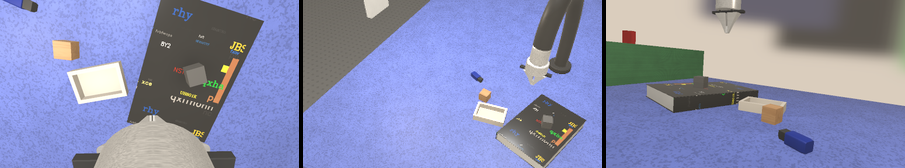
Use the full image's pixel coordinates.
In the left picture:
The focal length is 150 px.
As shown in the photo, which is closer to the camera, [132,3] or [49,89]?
[132,3]

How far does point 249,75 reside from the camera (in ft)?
0.995

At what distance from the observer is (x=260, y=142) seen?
352 mm

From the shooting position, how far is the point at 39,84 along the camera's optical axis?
1.050 feet

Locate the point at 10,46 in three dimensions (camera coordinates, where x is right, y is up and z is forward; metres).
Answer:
(-0.274, 0.074, 0.296)

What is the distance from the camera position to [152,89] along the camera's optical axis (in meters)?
0.283

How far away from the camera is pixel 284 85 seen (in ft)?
1.012

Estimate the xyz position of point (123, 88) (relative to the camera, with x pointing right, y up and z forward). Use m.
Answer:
(-0.051, -0.009, 0.296)

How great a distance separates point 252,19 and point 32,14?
387 mm

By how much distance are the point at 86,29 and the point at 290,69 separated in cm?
40.6

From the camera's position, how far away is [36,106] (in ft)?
1.106

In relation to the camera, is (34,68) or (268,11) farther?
(34,68)

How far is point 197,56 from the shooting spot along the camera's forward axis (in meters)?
0.262

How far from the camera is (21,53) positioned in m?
0.300

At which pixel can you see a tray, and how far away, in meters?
[98, 82], 0.313 meters

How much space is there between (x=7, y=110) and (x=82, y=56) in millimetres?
226

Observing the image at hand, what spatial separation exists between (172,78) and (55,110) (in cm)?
27.2

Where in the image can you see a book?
[186,46]

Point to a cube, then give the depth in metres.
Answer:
(194, 74), 0.242 metres
